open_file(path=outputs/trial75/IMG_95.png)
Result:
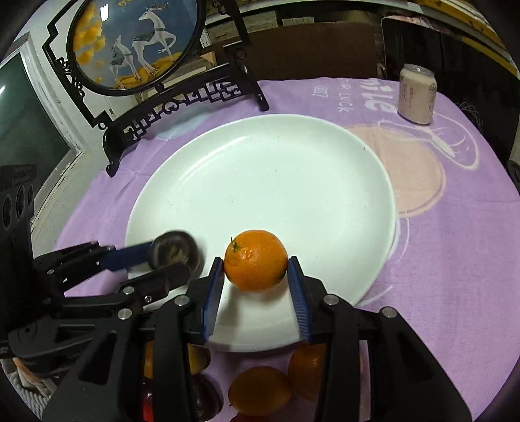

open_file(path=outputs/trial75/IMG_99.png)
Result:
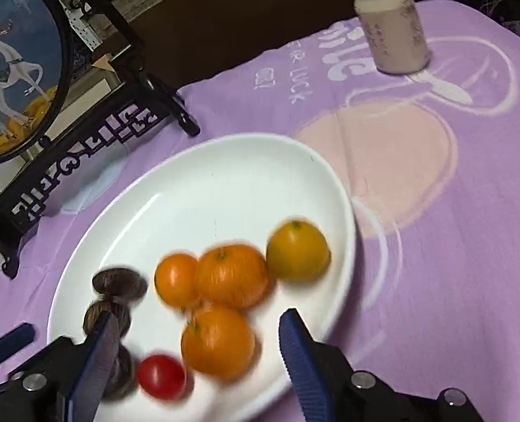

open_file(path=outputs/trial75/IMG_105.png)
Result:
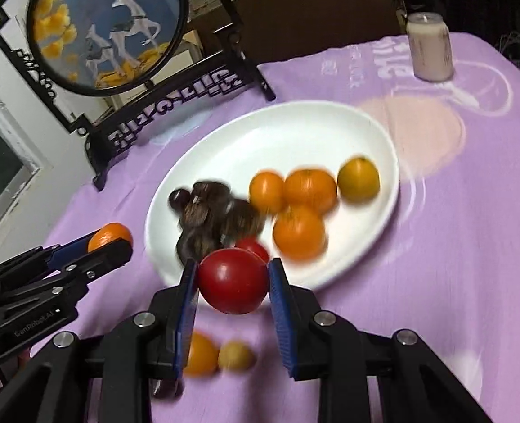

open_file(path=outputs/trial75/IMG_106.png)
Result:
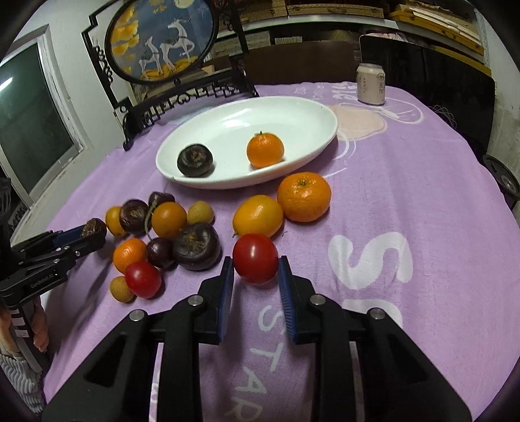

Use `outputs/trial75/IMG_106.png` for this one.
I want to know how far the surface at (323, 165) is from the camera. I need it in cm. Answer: 21.5 centimetres
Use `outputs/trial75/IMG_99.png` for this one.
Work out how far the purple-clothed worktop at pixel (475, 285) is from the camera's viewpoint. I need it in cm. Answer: 15.0 centimetres
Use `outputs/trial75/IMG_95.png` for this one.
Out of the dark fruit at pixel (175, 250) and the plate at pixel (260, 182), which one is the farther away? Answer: the plate
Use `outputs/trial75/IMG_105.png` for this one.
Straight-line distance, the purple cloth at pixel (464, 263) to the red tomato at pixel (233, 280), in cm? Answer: 16.8 centimetres
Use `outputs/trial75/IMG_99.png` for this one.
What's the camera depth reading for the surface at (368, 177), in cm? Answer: 23.8 centimetres
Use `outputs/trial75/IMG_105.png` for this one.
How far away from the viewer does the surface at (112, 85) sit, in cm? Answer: 42.0 centimetres
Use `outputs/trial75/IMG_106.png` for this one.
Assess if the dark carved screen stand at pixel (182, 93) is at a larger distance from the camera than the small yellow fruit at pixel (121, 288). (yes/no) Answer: yes
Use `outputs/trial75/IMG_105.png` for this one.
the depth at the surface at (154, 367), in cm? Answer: 6.3 centimetres
